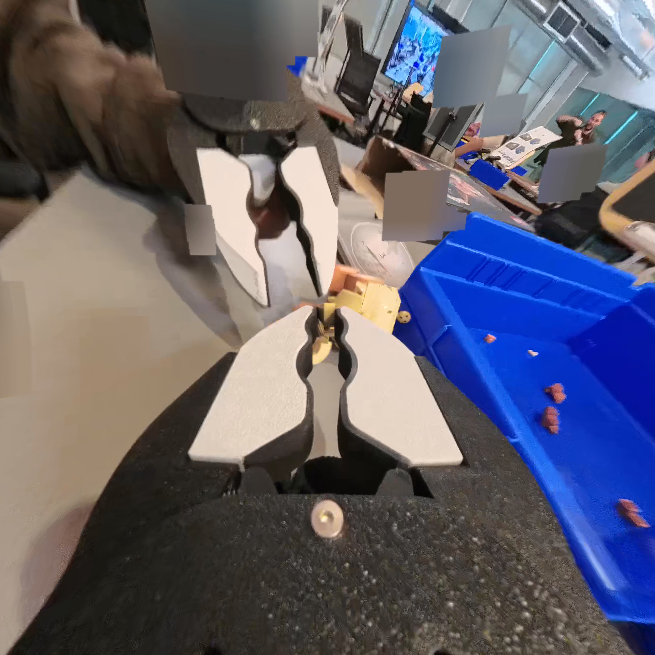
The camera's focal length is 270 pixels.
(1) distance from the point at (52, 419) to the point at (120, 49) in centimeters? Digits only.
Solution: 242.7
(2) I need to know: is the point at (120, 49) over 80 cm from the camera?
Solution: Yes.
(3) which one closer to camera, the point at (279, 114) or the point at (283, 226)?
Solution: point at (279, 114)
(4) Compute the depth of the point at (506, 200) in camera coordinates. Use centimeters. Digits only.
Solution: 223.4
(5) Quick one: depth of the point at (512, 156) in centimeters? Digits only.
Solution: 241.7
(6) When you look at this picture and think about how far things are from the camera, which would you say is nearer, the point at (52, 419) or the point at (407, 399)?
Solution: point at (407, 399)
